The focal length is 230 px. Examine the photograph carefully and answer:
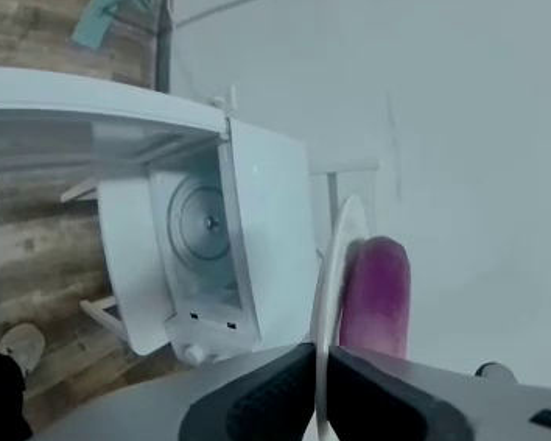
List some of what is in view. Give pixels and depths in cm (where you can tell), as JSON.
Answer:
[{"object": "microwave door", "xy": [50, 116]}, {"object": "white plate", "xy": [326, 287]}, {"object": "round turntable", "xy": [198, 217], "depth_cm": 52.5}]

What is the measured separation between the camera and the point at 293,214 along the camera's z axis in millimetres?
468

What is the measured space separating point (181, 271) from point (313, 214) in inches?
13.52

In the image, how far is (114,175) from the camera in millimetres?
402

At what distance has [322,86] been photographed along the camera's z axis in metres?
0.562

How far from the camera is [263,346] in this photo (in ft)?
1.156

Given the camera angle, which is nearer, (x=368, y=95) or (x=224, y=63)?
(x=368, y=95)

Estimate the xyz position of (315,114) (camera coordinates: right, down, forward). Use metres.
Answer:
(0.098, -0.281, 0.585)

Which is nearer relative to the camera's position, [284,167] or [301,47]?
[284,167]

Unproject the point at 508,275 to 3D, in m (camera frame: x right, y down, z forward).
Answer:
(0.563, 0.131, 0.397)

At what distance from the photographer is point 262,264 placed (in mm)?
368

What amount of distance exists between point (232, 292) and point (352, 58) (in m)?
0.622

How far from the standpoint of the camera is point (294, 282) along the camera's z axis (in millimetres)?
458

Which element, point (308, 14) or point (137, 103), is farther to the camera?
point (308, 14)

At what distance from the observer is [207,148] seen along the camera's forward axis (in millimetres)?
366

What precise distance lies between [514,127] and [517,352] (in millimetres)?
615

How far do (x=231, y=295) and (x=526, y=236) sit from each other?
2.254 ft

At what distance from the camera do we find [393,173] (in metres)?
0.512
